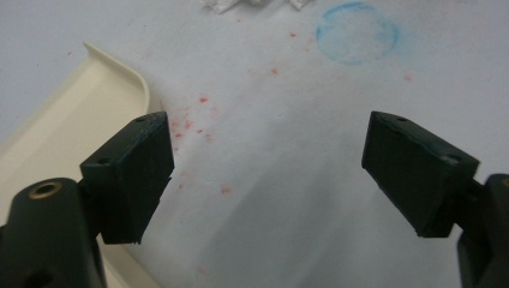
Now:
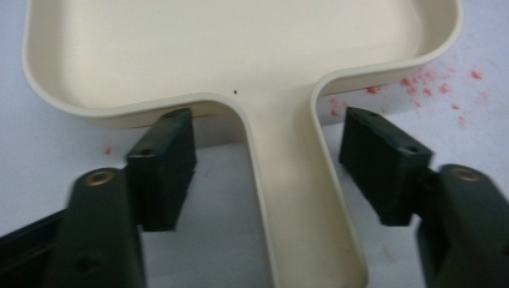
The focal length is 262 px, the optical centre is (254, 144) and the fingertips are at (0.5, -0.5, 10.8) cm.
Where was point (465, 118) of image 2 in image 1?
[209, 133]
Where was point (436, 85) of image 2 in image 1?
[182, 126]
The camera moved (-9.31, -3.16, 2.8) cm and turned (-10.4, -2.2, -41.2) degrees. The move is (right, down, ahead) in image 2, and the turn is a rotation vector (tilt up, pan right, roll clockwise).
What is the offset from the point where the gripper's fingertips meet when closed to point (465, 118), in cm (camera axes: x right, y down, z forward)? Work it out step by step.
Same point in image 1: (209, 133)
Lens distortion: small
Corrected for the turn = (209, 133) rotated by (10.4, 2.2, 41.2) degrees = (253, 64)
Parallax in x = 253 − 465 = -212 px
Pixels from centre = 253 − 254 = -1 px
Depth = (focal length × move right − pixels from centre × move ahead) / parallax = (262 × (-9.31) − (-1) × 2.8) / (-212) = (-2439.22 − (-2.8)) / (-212) = -2436.42 / (-212) = 11.5 cm
Right of the camera ≈ 9.4 cm
Down from the camera ≈ -1.2 cm
Offset = (right, down, depth) − fingertips = (9.4, -1.2, 11.5) − (0.5, -0.5, 10.8) = (8.9, -0.7, 0.7) cm
Between the fingers? no
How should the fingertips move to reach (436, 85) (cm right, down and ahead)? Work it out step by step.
Same point in image 1: (182, 126)
Lens distortion: small
Corrected for the turn = (182, 126) rotated by (10.4, 2.2, 41.2) degrees = (236, 40)
Parallax in x = 236 − 436 = -200 px
Pixels from centre = 236 − 254 = -18 px
Depth = (focal length × move right − pixels from centre × move ahead) / parallax = (262 × (-9.31) − (-18) × 2.8) / (-200) = (-2439.22 − (-50.4)) / (-200) = -2388.82 / (-200) = 11.9 cm
Right of the camera = (x − centre x) × depth / focal length = (436 − 254) × 11.9 / 262 = 8.3 cm
Down from the camera = (y − centre y) × depth / focal length = (85 − 144) × 11.9 / 262 = -2.7 cm
Offset = (right, down, depth) − fingertips = (8.3, -2.7, 11.9) − (0.5, -0.5, 10.8) = (7.8, -2.2, 1.1) cm
Between the fingers? no
